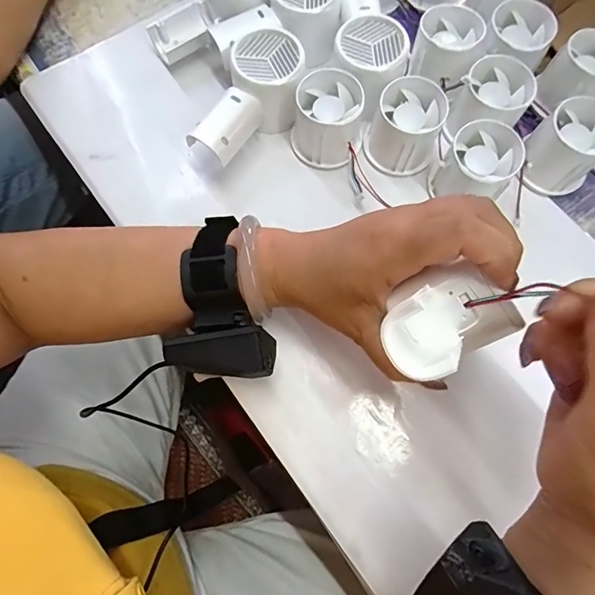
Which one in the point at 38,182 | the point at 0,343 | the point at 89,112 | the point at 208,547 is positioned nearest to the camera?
the point at 0,343

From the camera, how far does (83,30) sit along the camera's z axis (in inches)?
15.57

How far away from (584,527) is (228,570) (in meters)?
0.343

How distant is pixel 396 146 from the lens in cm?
32.4

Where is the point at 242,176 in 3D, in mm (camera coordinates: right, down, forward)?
(-46, -101, 359)

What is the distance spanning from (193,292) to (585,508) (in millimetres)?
222

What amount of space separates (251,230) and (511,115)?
22.2 cm

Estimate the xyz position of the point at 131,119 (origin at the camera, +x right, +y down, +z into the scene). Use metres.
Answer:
(-0.142, -0.152, 0.368)

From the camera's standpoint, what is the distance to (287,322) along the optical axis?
0.308 meters

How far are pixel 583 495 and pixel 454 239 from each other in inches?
4.78

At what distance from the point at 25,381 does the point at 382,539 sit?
0.401m

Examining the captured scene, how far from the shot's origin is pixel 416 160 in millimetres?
347

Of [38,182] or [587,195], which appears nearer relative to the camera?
[587,195]

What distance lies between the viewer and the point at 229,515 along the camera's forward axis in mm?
508

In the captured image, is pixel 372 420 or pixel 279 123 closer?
pixel 372 420

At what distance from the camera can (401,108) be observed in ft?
1.079

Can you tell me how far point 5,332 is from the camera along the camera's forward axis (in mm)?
284

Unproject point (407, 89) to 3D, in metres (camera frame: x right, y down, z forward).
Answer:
(0.084, -0.159, 0.327)

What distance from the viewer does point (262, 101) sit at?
1.094 feet

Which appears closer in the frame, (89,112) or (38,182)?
(89,112)

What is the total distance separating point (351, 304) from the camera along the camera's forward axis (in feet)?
0.778

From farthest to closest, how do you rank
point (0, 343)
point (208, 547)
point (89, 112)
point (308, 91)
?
point (208, 547), point (89, 112), point (308, 91), point (0, 343)

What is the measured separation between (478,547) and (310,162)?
28.3 cm
